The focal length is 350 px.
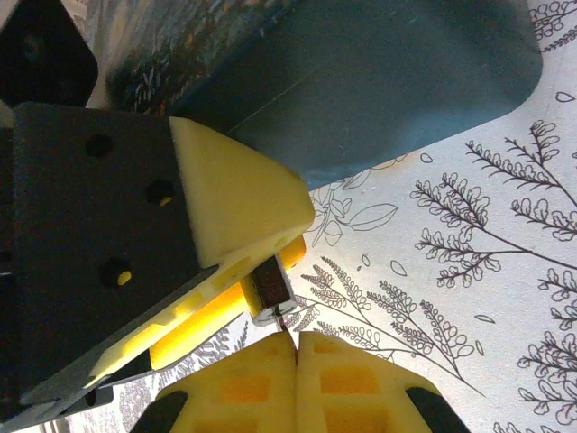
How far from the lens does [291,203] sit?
92 mm

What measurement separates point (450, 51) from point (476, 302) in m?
0.066

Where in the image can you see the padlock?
(270, 293)

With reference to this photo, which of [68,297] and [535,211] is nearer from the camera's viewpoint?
[68,297]

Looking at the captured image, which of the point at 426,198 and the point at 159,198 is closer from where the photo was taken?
the point at 159,198

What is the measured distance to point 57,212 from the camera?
6.8 centimetres

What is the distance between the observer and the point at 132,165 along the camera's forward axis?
7.3cm

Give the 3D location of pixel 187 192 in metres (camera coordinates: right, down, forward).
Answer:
(-0.021, -0.005, 0.072)

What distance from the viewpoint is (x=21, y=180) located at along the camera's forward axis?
69mm

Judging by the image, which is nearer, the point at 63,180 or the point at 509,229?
the point at 63,180

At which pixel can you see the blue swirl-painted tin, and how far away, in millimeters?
(388, 81), 79 millimeters

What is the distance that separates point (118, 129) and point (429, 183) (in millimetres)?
90

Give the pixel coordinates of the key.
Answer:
(283, 327)

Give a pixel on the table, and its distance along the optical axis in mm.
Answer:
[469,271], 100 mm

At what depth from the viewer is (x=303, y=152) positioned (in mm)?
107

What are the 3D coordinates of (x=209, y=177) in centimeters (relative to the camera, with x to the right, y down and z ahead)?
(-1.8, -0.8, 7.6)

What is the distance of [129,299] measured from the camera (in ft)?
0.209

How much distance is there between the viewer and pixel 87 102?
0.459ft

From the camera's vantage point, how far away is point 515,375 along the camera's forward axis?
0.089 m

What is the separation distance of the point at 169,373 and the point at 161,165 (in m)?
0.200

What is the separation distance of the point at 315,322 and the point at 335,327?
0.010m
